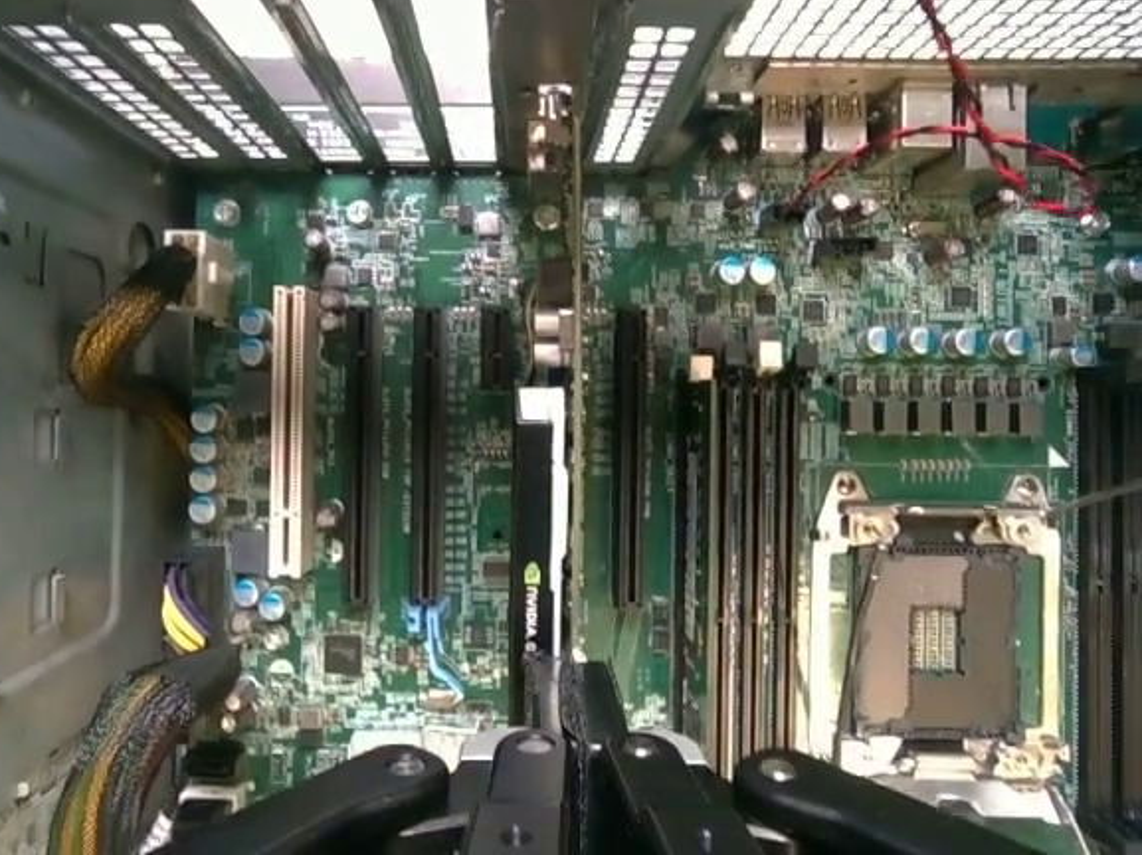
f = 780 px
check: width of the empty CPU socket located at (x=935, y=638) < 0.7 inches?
no

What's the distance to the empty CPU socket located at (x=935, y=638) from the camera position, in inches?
approximately 9.3 inches

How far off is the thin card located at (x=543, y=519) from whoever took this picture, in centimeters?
approximately 16.9 centimeters

